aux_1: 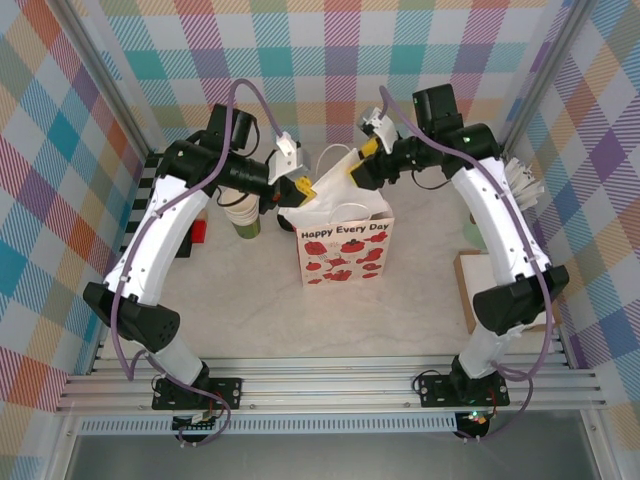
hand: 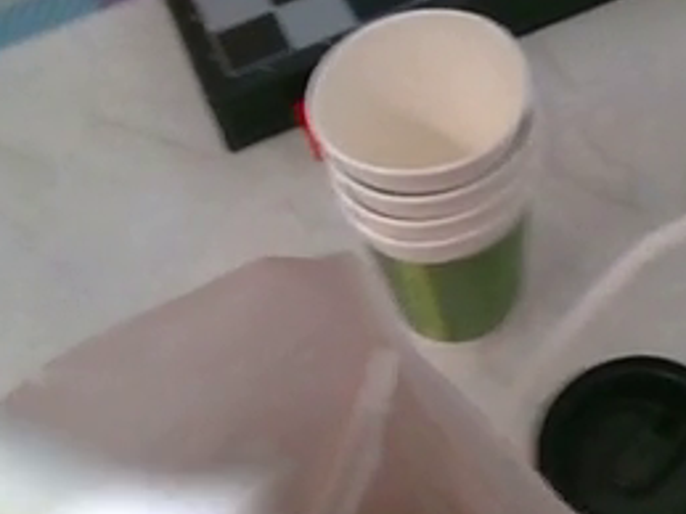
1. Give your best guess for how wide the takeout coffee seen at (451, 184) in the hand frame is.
Roughly 0.080 m
